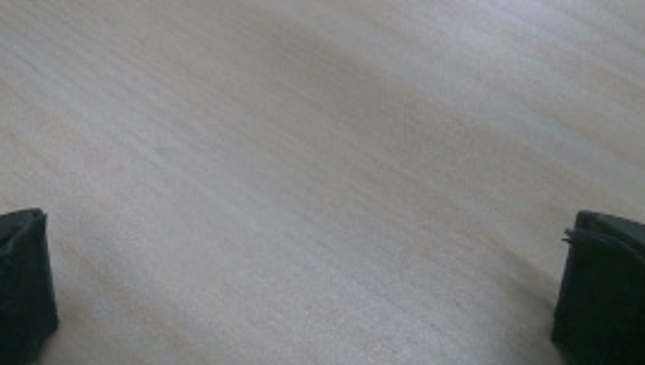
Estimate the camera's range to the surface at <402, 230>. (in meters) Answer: 0.109 m
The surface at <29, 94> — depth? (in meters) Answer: 0.114 m
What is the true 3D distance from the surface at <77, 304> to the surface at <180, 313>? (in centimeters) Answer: 2.0 cm
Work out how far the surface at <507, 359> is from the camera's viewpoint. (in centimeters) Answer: 10.0 cm
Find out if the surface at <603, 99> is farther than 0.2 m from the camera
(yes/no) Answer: no
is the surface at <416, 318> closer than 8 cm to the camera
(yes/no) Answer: no
